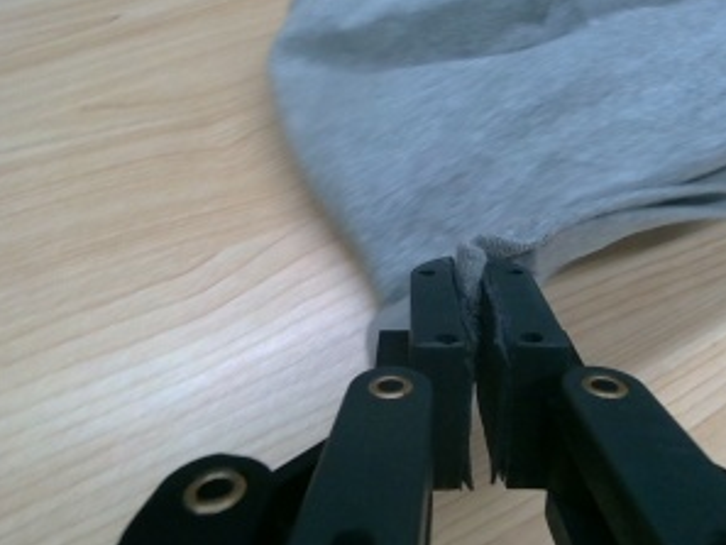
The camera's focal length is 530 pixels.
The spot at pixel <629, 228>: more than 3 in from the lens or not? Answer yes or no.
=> yes
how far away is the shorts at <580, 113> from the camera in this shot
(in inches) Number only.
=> 7.1
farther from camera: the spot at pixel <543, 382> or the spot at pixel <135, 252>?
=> spot at pixel <135, 252>
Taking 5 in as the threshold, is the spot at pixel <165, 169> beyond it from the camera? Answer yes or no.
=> yes
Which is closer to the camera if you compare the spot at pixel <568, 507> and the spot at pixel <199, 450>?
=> spot at pixel <568, 507>
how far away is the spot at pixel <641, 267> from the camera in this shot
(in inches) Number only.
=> 6.9
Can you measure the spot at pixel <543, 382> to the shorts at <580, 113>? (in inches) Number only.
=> 5.3
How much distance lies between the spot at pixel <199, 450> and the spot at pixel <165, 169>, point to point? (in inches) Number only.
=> 4.4
